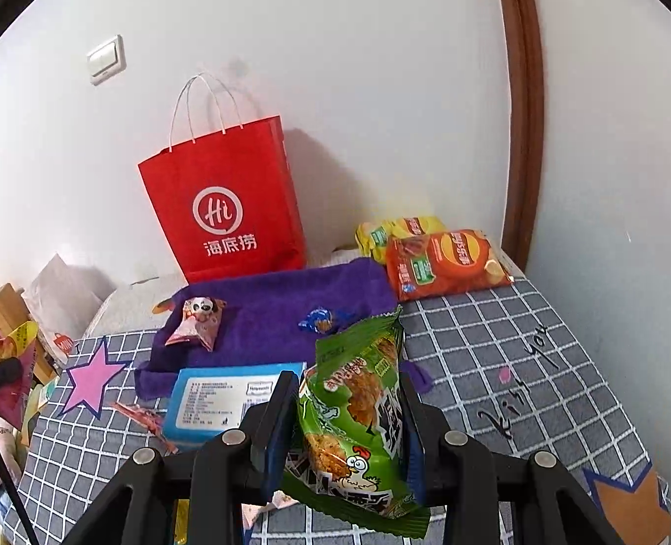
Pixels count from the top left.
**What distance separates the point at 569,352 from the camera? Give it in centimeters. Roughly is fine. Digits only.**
31

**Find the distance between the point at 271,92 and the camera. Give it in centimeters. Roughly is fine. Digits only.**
46

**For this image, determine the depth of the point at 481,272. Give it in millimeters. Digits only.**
428

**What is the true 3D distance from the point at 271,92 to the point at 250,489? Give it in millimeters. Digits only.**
559

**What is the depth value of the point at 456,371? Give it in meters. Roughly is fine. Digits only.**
0.33

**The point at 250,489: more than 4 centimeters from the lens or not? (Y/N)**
Y

